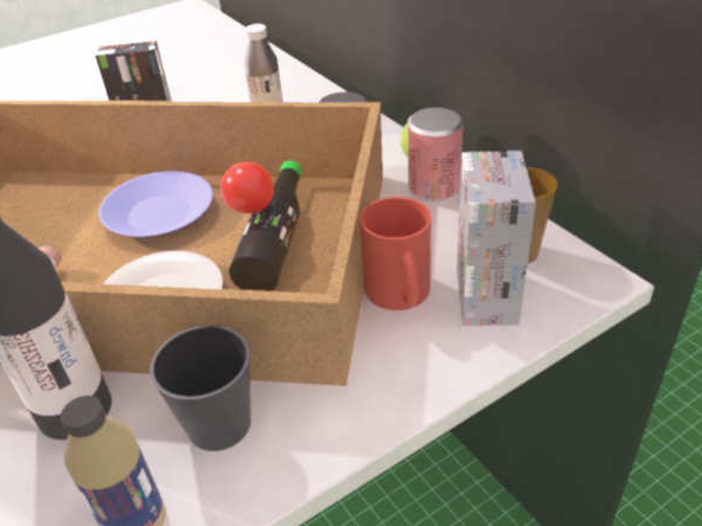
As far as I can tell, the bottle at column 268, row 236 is 83.8cm from the camera.
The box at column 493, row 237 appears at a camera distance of 70.3cm.
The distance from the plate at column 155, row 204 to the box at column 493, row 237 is 52.1cm.
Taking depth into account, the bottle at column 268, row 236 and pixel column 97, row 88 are 68.6cm apart.
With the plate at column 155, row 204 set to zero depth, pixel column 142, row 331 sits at -28.4cm.
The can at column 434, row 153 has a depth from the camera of 92.1cm.
